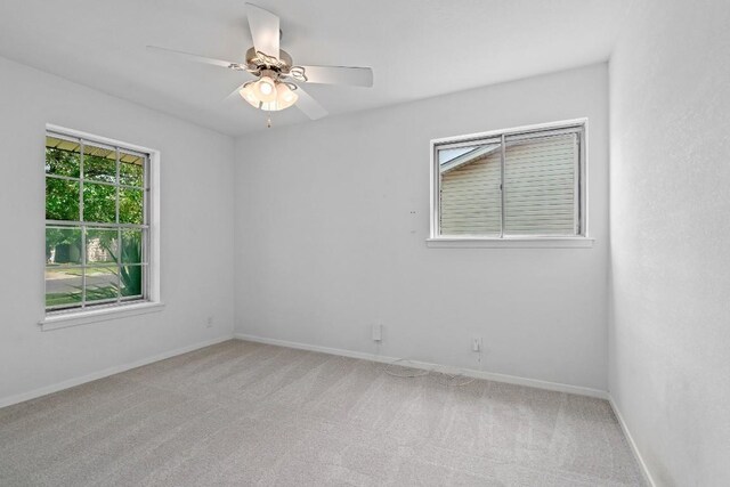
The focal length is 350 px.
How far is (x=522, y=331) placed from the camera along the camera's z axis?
2.97 meters

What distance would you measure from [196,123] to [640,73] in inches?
159

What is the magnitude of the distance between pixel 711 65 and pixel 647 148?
2.27ft

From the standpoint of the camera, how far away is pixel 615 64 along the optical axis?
244 centimetres

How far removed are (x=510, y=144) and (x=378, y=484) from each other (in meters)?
2.78

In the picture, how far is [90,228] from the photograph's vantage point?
3258mm

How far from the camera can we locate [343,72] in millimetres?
2133

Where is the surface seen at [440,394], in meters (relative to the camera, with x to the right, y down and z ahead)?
(0.60, 1.20, 2.81)

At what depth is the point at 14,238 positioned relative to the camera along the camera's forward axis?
2.66m

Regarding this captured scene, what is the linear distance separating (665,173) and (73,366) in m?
4.25

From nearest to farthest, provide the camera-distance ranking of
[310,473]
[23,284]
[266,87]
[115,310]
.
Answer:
[310,473]
[266,87]
[23,284]
[115,310]

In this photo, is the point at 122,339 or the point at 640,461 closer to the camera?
the point at 640,461

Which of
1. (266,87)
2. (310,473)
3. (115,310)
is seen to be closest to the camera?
(310,473)

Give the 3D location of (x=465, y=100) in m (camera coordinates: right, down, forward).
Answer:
(0.91, -1.29, 3.19)

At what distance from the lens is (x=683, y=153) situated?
135cm

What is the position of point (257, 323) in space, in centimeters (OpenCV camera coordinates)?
(-133, 99, 437)

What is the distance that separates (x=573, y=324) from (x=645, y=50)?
1916 millimetres

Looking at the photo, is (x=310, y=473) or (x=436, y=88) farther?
(x=436, y=88)

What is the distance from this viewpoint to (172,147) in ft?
12.5

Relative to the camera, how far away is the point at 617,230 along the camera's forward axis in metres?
2.41

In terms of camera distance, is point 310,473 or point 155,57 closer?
point 310,473

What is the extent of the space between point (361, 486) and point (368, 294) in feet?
6.66

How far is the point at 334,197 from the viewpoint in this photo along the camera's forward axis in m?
3.84
